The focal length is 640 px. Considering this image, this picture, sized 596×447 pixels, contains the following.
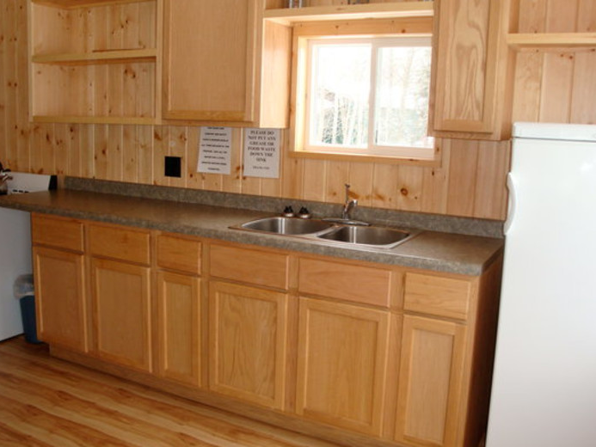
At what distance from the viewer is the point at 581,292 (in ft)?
7.01

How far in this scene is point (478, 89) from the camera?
2.48 metres

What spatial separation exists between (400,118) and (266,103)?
648 millimetres

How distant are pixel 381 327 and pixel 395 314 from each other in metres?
0.08

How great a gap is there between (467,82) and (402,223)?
2.55ft

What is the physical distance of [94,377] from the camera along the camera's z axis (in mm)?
3338

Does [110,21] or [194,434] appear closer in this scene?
[194,434]

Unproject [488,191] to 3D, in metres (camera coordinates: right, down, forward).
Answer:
(0.84, -0.14, 2.80)

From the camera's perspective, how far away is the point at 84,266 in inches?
129

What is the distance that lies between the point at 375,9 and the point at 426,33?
1.05 ft

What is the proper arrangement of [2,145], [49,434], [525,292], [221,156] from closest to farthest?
[525,292], [49,434], [221,156], [2,145]

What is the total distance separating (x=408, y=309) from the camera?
7.95 feet

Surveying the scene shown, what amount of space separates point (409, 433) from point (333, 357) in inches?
16.7

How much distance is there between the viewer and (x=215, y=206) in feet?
11.6

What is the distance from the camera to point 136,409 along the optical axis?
3020 mm

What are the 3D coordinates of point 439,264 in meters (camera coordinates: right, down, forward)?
(0.52, 0.15, 2.34)

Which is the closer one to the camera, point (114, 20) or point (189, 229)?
point (189, 229)

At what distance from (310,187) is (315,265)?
73 centimetres

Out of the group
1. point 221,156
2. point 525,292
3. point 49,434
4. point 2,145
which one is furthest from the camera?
point 2,145

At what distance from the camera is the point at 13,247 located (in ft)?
12.4

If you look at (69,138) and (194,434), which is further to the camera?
(69,138)

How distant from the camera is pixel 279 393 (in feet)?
9.14

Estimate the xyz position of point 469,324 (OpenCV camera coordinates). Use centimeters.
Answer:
(62, 37, 232)
